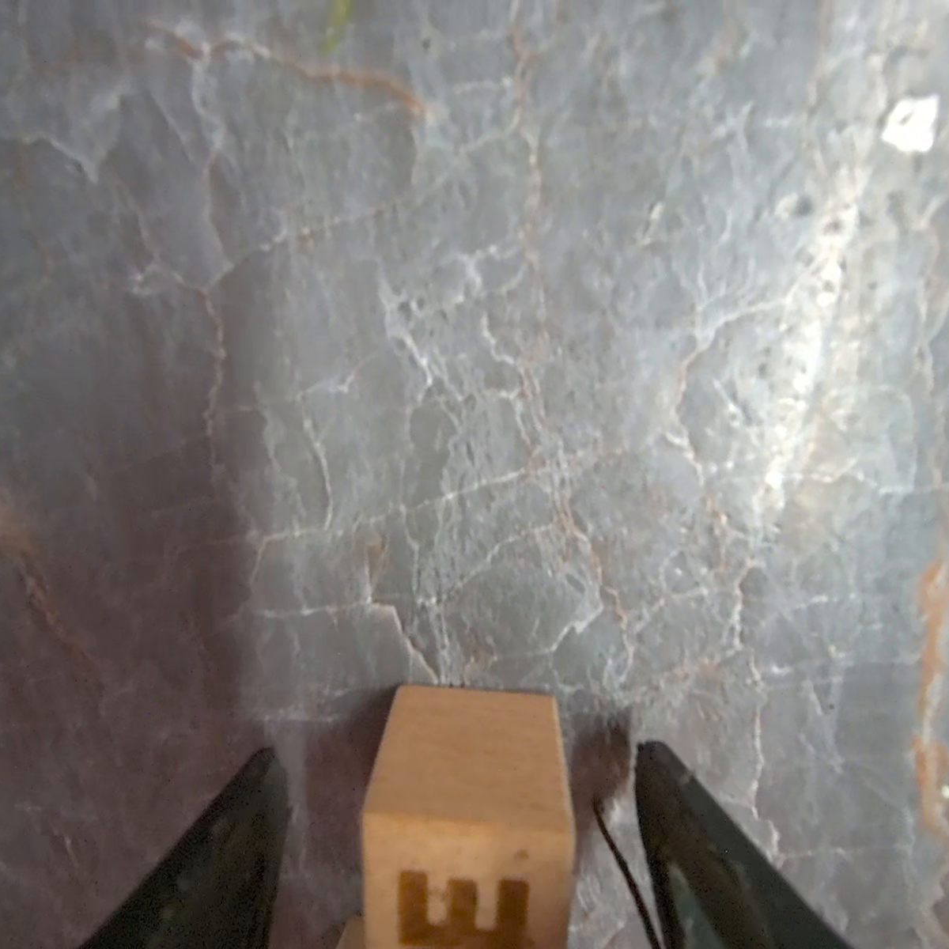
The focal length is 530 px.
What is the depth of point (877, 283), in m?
0.08
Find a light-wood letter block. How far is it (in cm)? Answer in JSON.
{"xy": [469, 838], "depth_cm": 7.2}
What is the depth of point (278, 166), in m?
0.08
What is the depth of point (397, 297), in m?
0.09
